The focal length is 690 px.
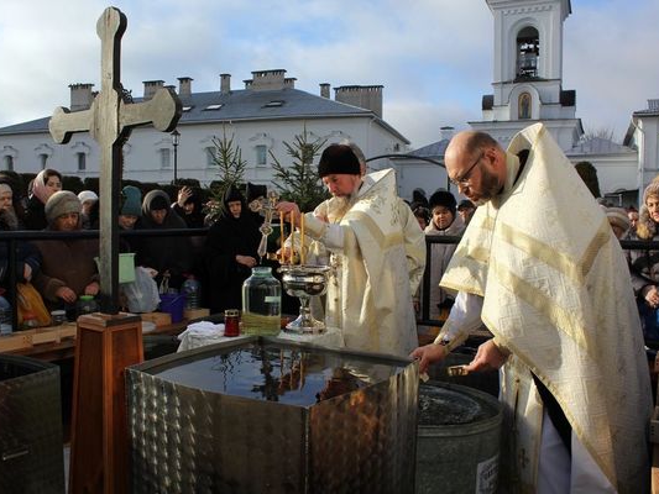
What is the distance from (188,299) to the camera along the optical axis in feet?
17.7

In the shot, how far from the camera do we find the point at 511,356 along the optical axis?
2.94 meters

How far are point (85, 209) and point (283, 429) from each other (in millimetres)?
5466

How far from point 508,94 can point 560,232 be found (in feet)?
127

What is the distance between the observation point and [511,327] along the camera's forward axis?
2634 millimetres

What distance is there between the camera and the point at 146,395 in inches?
64.7

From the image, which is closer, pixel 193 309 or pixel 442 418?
pixel 442 418

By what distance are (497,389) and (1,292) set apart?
2931mm

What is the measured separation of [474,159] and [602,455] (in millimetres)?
1205

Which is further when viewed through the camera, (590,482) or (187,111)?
(187,111)

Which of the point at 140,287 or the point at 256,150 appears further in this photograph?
the point at 256,150

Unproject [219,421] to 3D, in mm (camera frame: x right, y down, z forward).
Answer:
(-235, 374, 1476)

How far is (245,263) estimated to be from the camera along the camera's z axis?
202 inches

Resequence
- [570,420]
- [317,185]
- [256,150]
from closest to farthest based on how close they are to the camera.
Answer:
[570,420] → [317,185] → [256,150]

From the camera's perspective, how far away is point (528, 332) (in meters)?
2.62

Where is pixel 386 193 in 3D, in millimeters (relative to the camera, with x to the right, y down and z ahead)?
(320, -303, 3912)

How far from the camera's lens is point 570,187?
271 centimetres

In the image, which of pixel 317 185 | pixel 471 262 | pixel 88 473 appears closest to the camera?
pixel 88 473

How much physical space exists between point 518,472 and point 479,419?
33 cm

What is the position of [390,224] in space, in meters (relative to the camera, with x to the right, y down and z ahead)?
(0.34, -0.13, 3.85)

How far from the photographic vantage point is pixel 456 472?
8.65 feet

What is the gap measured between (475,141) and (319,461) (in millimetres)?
1683

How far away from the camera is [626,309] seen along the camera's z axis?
2.72m
